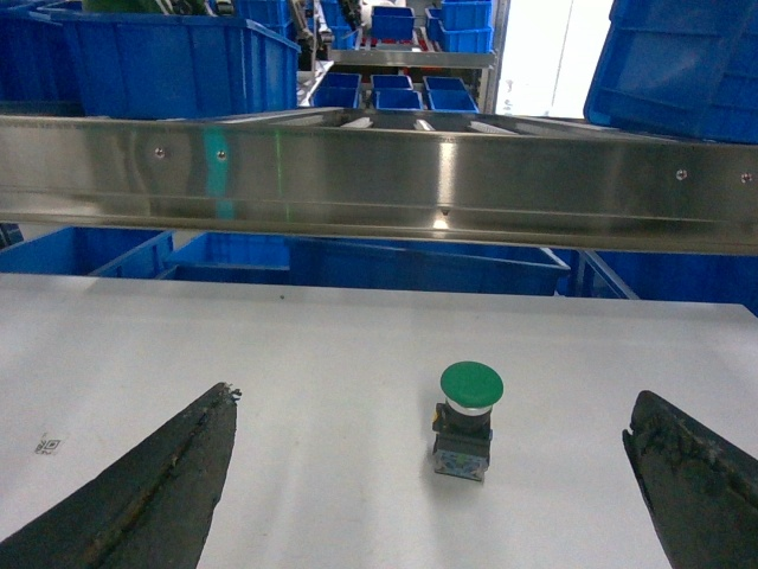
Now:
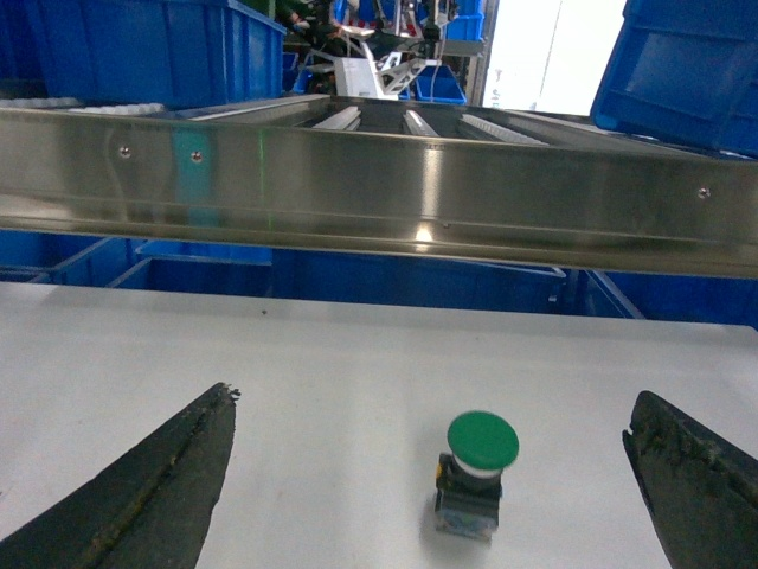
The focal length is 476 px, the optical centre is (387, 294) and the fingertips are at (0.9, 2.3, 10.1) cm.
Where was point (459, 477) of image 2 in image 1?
[452, 418]
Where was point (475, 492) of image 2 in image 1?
[467, 432]
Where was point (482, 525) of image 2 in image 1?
[475, 465]
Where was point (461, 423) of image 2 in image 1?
[452, 372]
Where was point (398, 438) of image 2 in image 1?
[402, 399]
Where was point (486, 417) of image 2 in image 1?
[475, 366]
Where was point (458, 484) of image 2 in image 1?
[452, 425]
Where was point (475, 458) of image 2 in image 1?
[465, 397]
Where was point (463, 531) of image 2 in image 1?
[458, 472]
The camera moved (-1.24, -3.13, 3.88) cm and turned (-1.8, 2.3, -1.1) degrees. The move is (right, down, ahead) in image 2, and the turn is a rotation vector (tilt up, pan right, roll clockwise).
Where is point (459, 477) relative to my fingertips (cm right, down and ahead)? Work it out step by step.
Same point in image 1: (452, 418)
Lens distortion: small
Without the rotation = (452, 418) rotated by (1.8, -2.3, 1.1) degrees = (430, 403)
Parallax in y = 403 - 477 = -74 px
Pixels from centre = 403 - 294 = 109 px
Depth = (focal length × move down - pixels from centre × move ahead) / parallax = (476 × (-3.13) - 109 × 3.88) / (-74) = (-1489.88 - 422.92) / (-74) = -1912.8 / (-74) = 25.8 cm
Right of the camera = (x - centre x) × depth / focal length = (459 - 387) × 25.8 / 476 = 3.9 cm
Down from the camera = (y - centre y) × depth / focal length = (477 - 294) × 25.8 / 476 = 9.9 cm
From the fingertips = (right, down, depth) - fingertips = (3.9, 9.9, 25.8) - (0.9, 2.3, 10.1) = (3.0, 7.6, 15.7) cm
Is that point where the fingertips would close? no
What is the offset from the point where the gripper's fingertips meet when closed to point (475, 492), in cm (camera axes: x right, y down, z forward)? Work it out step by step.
Same point in image 1: (467, 432)
Lens distortion: small
Without the rotation = (467, 432) rotated by (1.8, -2.3, 1.1) degrees = (444, 416)
Parallax in y = 416 - 492 = -76 px
Pixels from centre = 416 - 294 = 122 px
Depth = (focal length × move down - pixels from centre × move ahead) / parallax = (476 × (-3.13) - 122 × 3.88) / (-76) = (-1489.88 - 473.36) / (-76) = -1963.24 / (-76) = 25.8 cm
Right of the camera = (x - centre x) × depth / focal length = (475 - 387) × 25.8 / 476 = 4.8 cm
Down from the camera = (y - centre y) × depth / focal length = (492 - 294) × 25.8 / 476 = 10.7 cm
From the fingertips = (right, down, depth) - fingertips = (4.8, 10.7, 25.8) - (0.9, 2.3, 10.1) = (3.9, 8.4, 15.7) cm
Is that point where the fingertips would close? no
